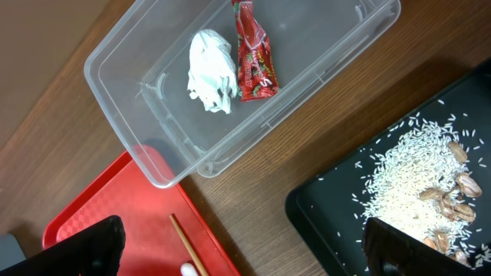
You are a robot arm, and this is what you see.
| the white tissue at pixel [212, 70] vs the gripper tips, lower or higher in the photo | higher |
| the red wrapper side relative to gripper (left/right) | right |
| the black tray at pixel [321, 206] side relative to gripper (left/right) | right |
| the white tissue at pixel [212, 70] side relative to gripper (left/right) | left |
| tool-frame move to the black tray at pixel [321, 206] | right 9.5 cm, then down 13.3 cm, then forward 17.1 cm |
